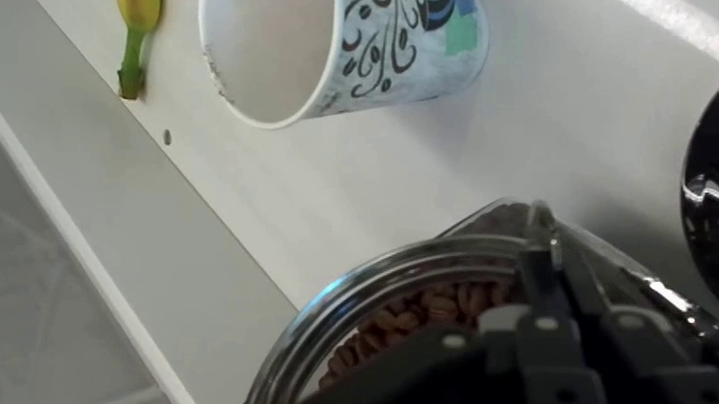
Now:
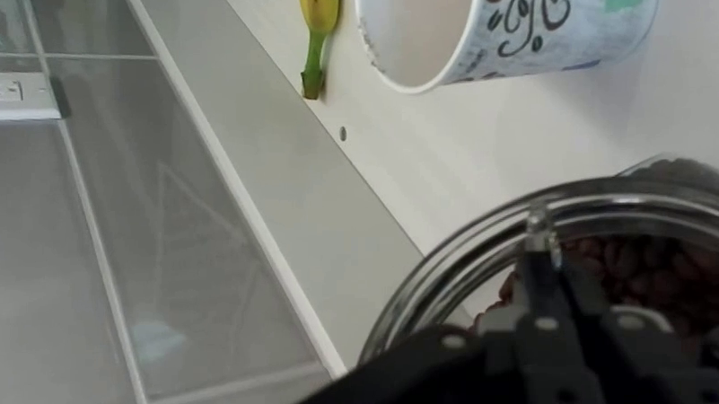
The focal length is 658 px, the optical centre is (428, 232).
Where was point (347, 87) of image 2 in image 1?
[171, 87]
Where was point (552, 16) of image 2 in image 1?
[400, 61]
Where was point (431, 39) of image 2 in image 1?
[280, 71]
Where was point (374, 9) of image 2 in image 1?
[220, 36]
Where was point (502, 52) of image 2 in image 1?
[354, 94]
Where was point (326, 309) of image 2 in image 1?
[161, 329]
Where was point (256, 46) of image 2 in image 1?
[57, 32]
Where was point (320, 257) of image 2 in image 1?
[151, 273]
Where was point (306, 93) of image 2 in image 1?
[124, 93]
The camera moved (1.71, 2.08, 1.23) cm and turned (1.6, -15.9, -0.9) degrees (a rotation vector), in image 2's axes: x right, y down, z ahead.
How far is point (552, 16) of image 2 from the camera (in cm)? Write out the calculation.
Match in image 1: (400, 61)
Lens distortion: small
Corrected for the turn = (400, 61) rotated by (-1.6, 15.9, 0.9) degrees = (588, 77)
Disparity in y = 77 − 16 = 61 px
Pixels from centre = 77 − 232 = -155 px
Depth = (focal length × move down − pixels from centre × move ahead) ÷ disparity = (658 × 2.08 − (-155) × 1.23) ÷ 61 = (1368.64 − (-190.65)) ÷ 61 = 1559.29 ÷ 61 = 25.6 cm
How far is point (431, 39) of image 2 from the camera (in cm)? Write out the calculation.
Match in image 1: (280, 71)
Lens distortion: small
Corrected for the turn = (280, 71) rotated by (-1.6, 15.9, 0.9) degrees = (468, 93)
Disparity in y = 93 − 39 = 54 px
Pixels from centre = 93 − 232 = -139 px
Depth = (focal length × move down − pixels from centre × move ahead) ÷ disparity = (658 × 2.08 − (-139) × 1.23) ÷ 54 = (1368.64 − (-170.97)) ÷ 54 = 1539.61 ÷ 54 = 28.5 cm
